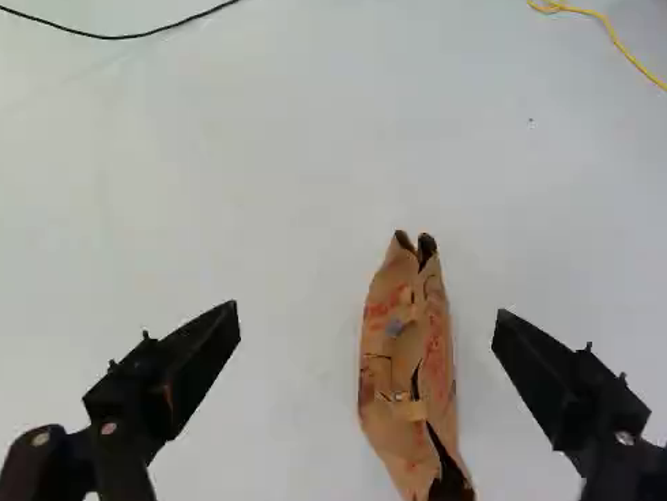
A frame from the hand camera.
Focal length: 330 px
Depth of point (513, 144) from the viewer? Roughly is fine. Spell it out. ninety centimetres
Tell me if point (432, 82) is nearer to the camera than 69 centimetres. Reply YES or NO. NO
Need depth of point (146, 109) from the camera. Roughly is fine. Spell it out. one hundred five centimetres
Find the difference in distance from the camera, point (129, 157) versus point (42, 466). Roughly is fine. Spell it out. eighty-eight centimetres
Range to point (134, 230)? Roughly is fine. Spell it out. ninety centimetres
